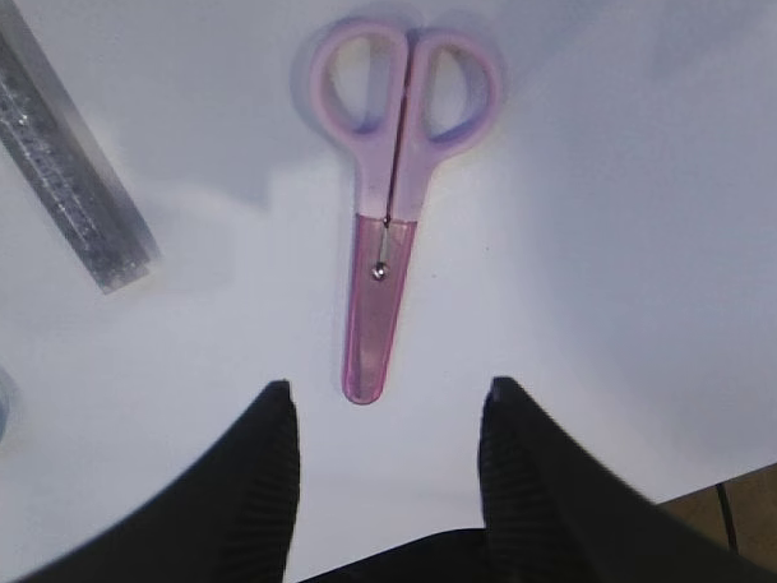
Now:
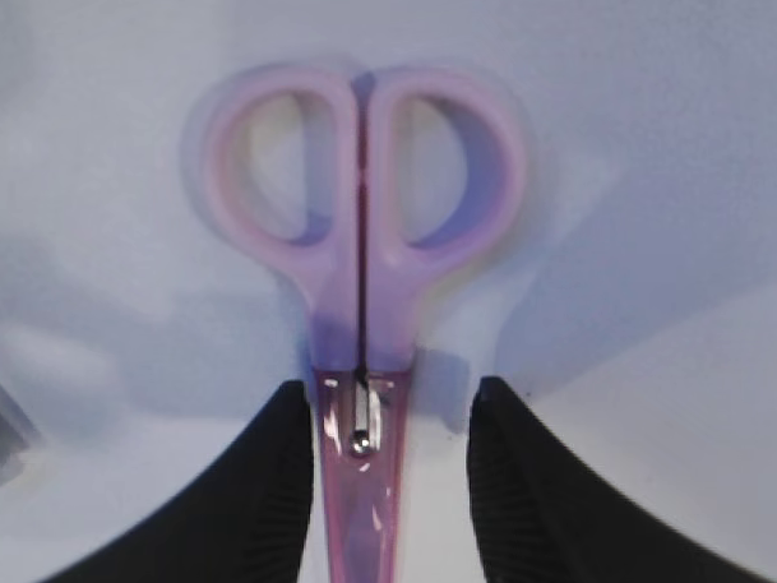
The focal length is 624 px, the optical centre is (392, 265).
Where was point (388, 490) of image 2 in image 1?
[392, 305]
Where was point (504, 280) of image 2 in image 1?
[481, 169]
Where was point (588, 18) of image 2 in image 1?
[546, 12]
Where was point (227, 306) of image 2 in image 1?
[305, 172]
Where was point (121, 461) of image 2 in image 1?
[214, 276]
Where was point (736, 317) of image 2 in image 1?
[615, 206]
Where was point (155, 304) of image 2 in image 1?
[258, 165]
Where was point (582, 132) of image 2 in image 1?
[536, 79]
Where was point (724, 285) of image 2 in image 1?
[609, 184]
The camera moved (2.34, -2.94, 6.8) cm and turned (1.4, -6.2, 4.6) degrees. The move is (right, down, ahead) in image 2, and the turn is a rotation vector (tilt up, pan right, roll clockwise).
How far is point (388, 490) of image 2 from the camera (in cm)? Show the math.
In image 1: (392, 305)
Lens distortion: small
Corrected for the turn = (392, 305) rotated by (-1.4, 6.2, -4.6) degrees = (464, 318)
Shift in y = 318 − 490 = -172 px
Pixels from centre = 318 − 265 = 53 px
Depth = (focal length × move down − pixels from centre × move ahead) ÷ shift = (624 × (-2.94) − 53 × 6.8) ÷ (-172) = (-1834.56 − 360.4) ÷ (-172) = -2194.96 ÷ (-172) = 12.8 cm
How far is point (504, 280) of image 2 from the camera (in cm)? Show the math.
In image 1: (481, 169)
Lens distortion: small
Corrected for the turn = (481, 169) rotated by (-1.4, 6.2, -4.6) degrees = (543, 173)
Shift in y = 173 − 280 = -107 px
Pixels from centre = 173 − 265 = -92 px
Depth = (focal length × move down − pixels from centre × move ahead) ÷ shift = (624 × (-2.94) − (-92) × 6.8) ÷ (-107) = (-1834.56 − (-625.6)) ÷ (-107) = -1208.96 ÷ (-107) = 11.3 cm
